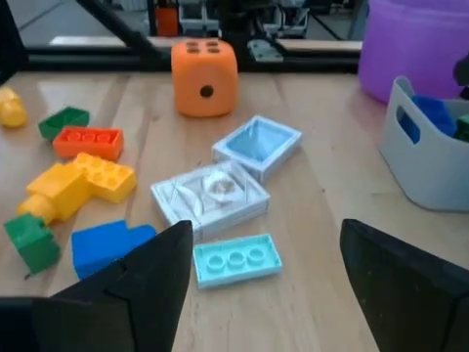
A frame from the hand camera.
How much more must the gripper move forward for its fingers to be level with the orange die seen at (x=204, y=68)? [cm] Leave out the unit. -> 30.3
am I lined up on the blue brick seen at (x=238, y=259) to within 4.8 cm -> Nope
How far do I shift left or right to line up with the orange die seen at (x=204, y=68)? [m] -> 0.049 left
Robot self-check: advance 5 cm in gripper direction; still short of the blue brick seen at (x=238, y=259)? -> Yep
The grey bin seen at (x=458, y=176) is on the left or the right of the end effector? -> right
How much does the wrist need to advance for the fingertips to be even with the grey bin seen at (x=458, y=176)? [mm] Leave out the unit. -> 164
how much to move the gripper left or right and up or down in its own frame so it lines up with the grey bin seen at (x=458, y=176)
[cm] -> 18.6 right, then 4.1 down
